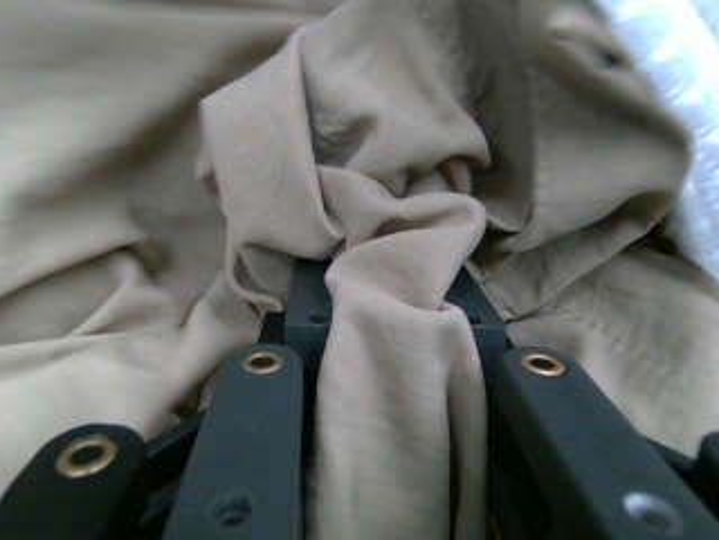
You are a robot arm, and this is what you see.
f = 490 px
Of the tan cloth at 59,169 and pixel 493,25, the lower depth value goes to pixel 493,25.
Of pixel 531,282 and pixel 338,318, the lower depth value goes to pixel 338,318.
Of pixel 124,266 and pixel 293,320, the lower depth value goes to pixel 293,320.
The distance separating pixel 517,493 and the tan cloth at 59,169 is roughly 13 cm.
